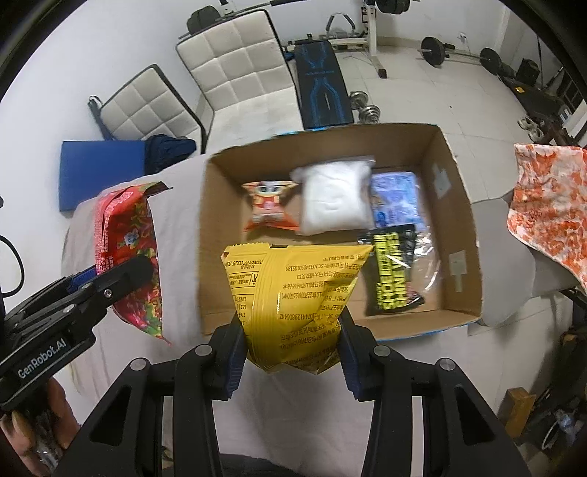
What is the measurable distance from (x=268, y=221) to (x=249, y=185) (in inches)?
2.89

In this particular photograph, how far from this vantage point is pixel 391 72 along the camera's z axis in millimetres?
1263

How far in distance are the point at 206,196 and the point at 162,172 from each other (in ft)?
0.96

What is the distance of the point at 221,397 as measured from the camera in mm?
65

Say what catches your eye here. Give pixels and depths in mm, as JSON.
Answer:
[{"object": "yellow snack bag", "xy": [294, 294], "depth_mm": 93}, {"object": "cardboard box", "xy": [459, 206], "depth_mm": 232}]

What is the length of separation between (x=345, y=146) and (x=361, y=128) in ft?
0.14

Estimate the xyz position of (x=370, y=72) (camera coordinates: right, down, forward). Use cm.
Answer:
(62.3, -139.2, 130.0)

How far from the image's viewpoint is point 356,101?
116.5 cm

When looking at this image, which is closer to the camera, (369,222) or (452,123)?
(369,222)

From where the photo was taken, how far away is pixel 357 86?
129.0 cm

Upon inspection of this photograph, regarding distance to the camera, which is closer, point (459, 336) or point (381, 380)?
point (381, 380)

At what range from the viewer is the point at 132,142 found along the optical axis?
30.63 inches

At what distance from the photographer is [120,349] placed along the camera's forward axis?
0.41 m

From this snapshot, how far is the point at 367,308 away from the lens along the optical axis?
1.044ft

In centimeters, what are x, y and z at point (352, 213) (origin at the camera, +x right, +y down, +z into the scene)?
(8.2, -4.8, 30.0)

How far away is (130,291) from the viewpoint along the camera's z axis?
0.12 m

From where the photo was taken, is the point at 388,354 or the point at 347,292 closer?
the point at 388,354

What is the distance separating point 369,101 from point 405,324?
5.028 feet
